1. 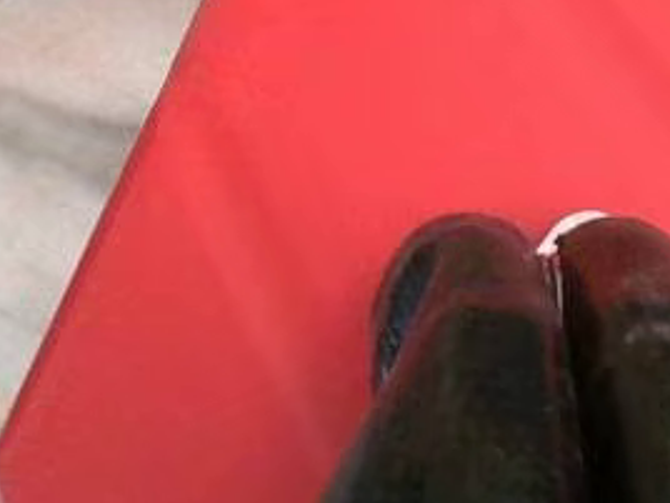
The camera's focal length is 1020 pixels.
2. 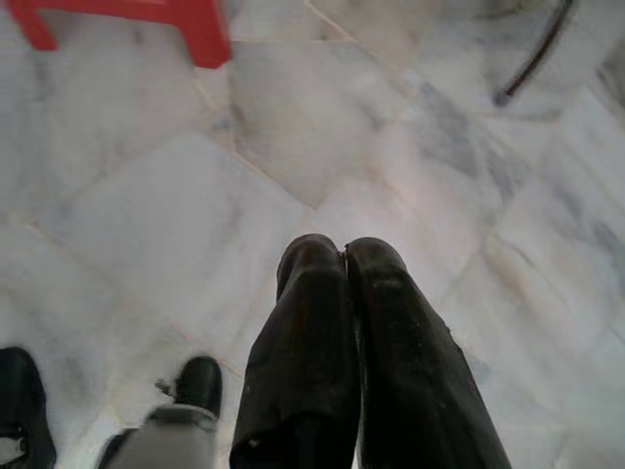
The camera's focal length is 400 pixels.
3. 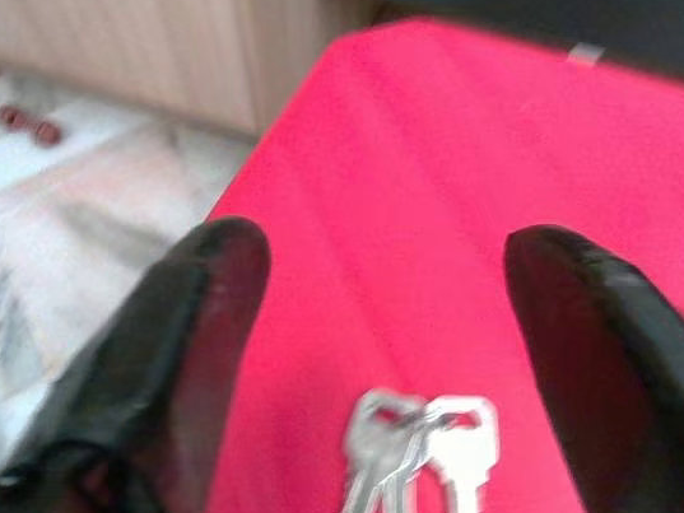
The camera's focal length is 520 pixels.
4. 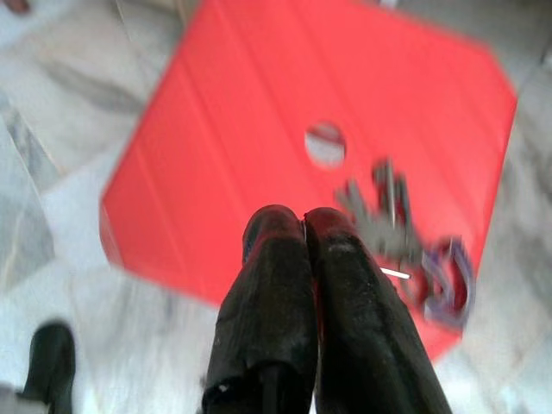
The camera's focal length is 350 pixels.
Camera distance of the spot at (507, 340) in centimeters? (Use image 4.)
64.6
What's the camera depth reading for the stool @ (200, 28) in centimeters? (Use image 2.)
58.4
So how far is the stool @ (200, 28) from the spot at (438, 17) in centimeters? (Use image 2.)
48.7
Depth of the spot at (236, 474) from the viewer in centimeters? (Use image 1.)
11.5
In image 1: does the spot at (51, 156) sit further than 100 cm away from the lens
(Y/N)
N.
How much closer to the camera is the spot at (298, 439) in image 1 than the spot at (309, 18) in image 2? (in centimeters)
60.5
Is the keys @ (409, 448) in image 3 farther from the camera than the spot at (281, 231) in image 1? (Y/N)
Y.
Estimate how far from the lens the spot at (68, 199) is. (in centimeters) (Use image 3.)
74.7
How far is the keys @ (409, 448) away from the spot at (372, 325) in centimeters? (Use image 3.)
3.9
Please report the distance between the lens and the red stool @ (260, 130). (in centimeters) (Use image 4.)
24.5
